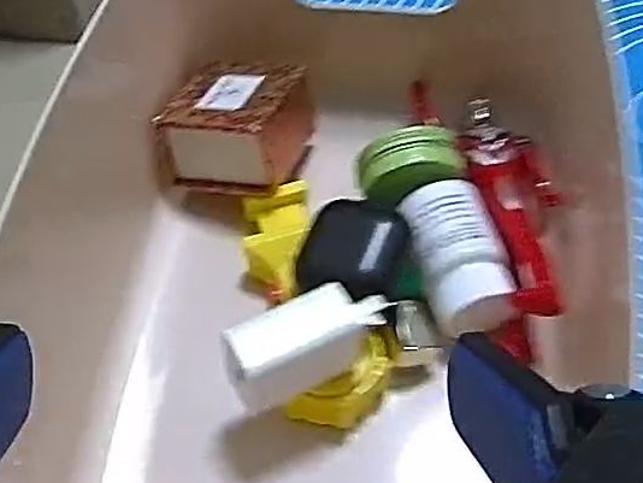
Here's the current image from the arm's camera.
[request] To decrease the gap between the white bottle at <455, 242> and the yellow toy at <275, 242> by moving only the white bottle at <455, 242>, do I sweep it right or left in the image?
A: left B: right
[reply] A
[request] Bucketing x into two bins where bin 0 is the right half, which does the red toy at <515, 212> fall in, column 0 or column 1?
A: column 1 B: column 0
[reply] B
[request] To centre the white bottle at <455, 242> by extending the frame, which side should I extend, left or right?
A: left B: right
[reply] B
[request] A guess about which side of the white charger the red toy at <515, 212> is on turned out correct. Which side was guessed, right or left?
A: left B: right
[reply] B
